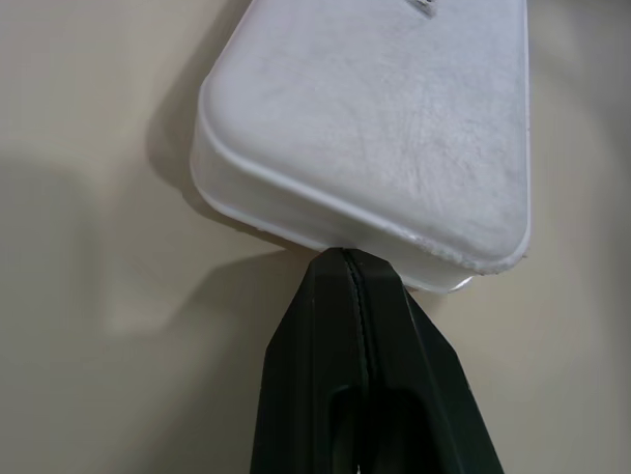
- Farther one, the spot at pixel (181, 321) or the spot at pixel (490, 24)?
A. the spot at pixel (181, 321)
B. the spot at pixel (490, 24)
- B. the spot at pixel (490, 24)
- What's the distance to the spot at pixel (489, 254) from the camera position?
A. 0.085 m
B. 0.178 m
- A. 0.085 m
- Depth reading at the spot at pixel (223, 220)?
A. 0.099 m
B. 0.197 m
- A. 0.099 m
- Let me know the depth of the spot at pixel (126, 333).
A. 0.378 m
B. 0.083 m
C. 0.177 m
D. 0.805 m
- B. 0.083 m
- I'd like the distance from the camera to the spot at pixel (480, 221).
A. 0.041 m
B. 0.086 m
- B. 0.086 m
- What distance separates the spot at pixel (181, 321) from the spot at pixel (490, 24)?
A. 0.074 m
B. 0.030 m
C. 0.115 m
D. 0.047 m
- C. 0.115 m
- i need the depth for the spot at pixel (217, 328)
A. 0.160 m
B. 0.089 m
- B. 0.089 m
